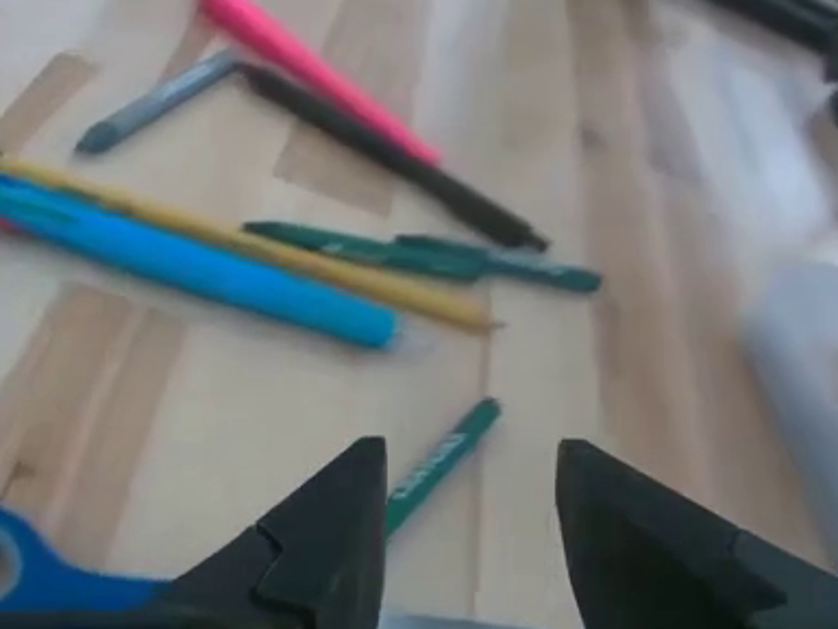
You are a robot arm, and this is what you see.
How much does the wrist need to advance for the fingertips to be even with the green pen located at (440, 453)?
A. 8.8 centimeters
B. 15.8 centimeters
A. 8.8 centimeters
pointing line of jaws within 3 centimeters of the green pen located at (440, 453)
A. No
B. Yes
A. No
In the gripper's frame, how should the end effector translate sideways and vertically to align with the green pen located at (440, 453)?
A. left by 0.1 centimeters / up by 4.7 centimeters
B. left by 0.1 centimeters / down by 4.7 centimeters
B. left by 0.1 centimeters / down by 4.7 centimeters
